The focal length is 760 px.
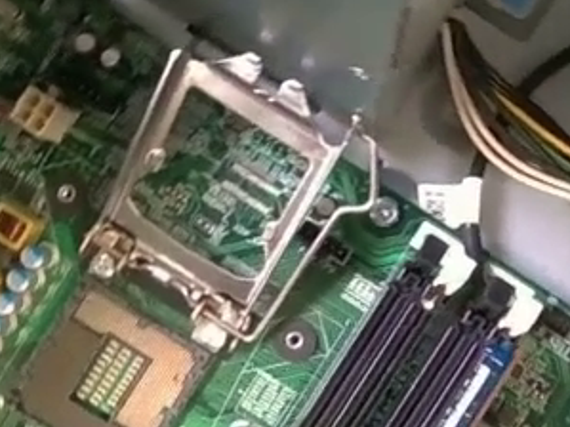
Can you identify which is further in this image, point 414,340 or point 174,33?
point 174,33

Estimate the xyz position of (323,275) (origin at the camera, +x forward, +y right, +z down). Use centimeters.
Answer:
(20.8, 1.1, 1.7)

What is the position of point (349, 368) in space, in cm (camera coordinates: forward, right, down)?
(20.2, 1.8, 4.2)

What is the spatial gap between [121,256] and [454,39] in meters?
0.105

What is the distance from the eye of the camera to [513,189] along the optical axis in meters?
0.213

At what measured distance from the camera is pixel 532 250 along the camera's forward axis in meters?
0.213

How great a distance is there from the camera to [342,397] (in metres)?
0.201

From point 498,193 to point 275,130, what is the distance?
0.229ft

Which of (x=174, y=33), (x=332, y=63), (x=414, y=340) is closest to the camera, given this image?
(x=332, y=63)

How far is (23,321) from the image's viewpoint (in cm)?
21.3

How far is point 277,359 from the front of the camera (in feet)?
0.682

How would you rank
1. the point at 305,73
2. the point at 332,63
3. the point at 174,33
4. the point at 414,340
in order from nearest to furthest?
the point at 332,63 < the point at 305,73 < the point at 414,340 < the point at 174,33

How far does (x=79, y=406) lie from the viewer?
8.27 inches

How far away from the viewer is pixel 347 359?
20.1cm

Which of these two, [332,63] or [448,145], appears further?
[448,145]

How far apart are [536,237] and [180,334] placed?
0.345 feet

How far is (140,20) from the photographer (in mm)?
221

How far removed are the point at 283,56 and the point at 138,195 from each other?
6.4 cm

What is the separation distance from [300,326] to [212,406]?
33 millimetres

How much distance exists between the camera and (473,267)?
18.8 centimetres

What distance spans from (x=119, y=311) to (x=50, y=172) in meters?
0.043

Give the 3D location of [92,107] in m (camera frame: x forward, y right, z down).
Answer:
(0.214, -0.052, -0.028)
